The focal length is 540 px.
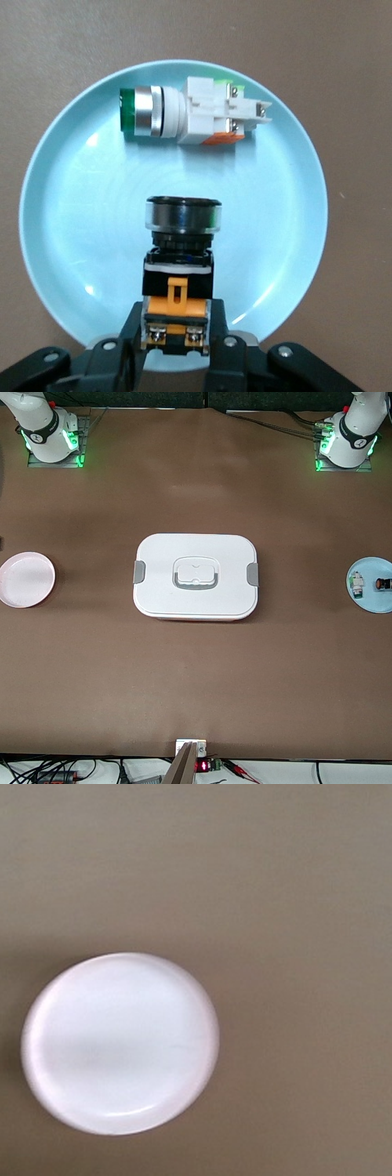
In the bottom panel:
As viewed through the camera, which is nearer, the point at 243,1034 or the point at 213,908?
the point at 213,908

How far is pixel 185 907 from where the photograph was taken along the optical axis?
52.3 centimetres

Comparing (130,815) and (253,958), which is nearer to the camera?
(130,815)

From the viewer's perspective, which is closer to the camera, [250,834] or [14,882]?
[14,882]

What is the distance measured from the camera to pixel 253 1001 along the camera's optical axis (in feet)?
1.841

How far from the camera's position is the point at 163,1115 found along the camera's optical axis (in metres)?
0.543

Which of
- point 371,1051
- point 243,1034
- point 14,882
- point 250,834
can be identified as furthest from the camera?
point 371,1051

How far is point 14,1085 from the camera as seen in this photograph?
1.671 feet

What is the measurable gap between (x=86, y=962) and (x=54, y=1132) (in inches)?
7.21

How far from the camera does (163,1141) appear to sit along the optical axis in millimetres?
565

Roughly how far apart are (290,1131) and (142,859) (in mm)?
336

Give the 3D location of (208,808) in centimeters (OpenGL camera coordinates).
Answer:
(1.1, 16.0, -51.2)

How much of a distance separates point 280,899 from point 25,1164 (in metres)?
0.375

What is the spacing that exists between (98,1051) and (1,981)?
0.116 metres

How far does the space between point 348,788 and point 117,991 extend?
29.6cm

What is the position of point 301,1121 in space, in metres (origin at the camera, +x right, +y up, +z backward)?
(0.115, -0.157, -0.605)

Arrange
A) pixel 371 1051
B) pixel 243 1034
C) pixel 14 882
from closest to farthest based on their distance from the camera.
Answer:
1. pixel 14 882
2. pixel 243 1034
3. pixel 371 1051

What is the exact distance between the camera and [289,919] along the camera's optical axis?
1.821 ft

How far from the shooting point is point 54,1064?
1.676 feet

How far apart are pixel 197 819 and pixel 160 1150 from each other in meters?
0.340

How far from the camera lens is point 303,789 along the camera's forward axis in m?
0.533

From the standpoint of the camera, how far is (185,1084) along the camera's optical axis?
1.794ft

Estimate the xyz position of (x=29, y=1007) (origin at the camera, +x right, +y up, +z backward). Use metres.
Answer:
(-0.160, -0.026, -0.499)
